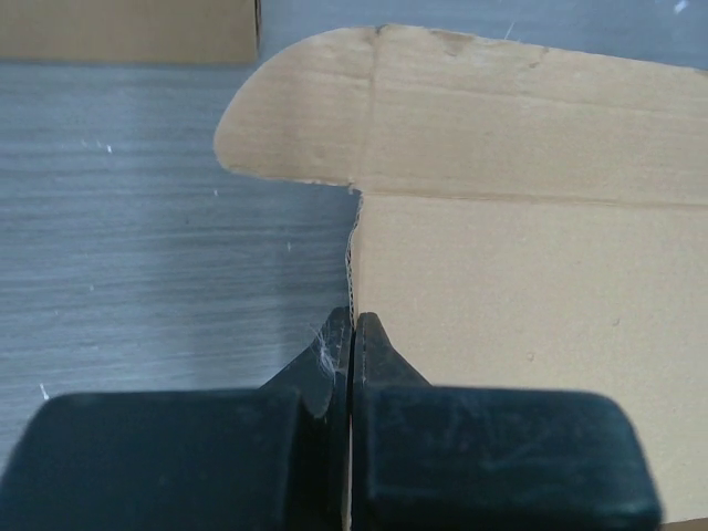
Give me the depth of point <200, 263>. Roughly 0.263 m.
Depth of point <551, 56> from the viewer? Roughly 0.162 m.
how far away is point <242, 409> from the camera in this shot Roughly 0.034 m.
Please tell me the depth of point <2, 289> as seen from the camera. Roughly 0.241 m.
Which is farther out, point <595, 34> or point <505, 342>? Point <595, 34>.
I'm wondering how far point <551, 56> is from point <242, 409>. Roughly 0.178 m.
